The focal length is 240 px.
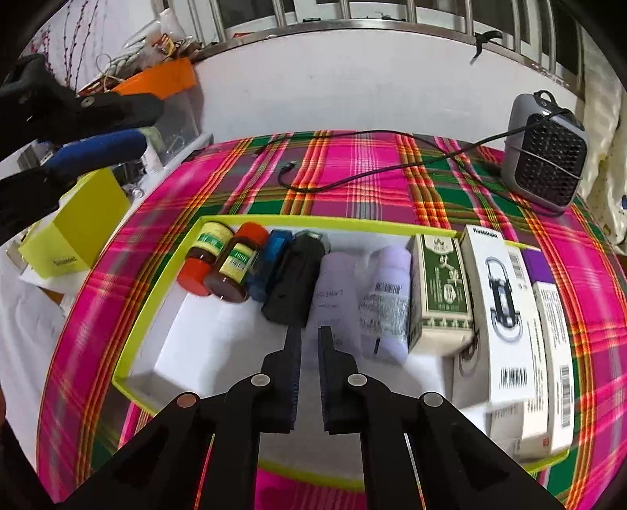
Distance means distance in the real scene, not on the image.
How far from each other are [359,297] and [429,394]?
92mm

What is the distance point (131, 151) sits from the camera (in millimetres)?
89

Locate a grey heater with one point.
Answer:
[545,157]

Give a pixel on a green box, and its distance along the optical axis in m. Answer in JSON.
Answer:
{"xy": [442, 290], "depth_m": 0.116}

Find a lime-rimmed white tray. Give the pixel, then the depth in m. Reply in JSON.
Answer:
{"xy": [305, 219], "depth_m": 0.169}

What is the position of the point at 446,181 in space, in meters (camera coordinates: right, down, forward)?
(0.155, -0.101, 0.235)

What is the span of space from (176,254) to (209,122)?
1.746 ft

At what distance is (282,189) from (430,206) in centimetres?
15.6

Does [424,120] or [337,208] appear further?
[424,120]

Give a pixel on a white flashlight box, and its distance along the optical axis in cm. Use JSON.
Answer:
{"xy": [498, 306], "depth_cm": 9.3}

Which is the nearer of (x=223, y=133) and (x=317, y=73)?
(x=317, y=73)

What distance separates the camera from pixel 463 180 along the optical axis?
23.5 cm

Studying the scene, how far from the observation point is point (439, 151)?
0.283 m

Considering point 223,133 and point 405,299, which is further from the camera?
point 223,133

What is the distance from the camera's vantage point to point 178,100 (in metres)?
0.379

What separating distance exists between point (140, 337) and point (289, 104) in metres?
0.548

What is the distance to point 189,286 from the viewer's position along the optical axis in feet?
0.541

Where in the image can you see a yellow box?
(74, 231)

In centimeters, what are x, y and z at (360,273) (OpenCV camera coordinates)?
(3.4, 0.2, 16.9)

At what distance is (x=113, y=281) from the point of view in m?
0.210

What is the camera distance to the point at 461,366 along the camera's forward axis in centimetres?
10.6

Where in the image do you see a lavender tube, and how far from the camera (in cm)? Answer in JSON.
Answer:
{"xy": [336, 298], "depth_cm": 13.9}

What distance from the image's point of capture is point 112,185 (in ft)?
0.896
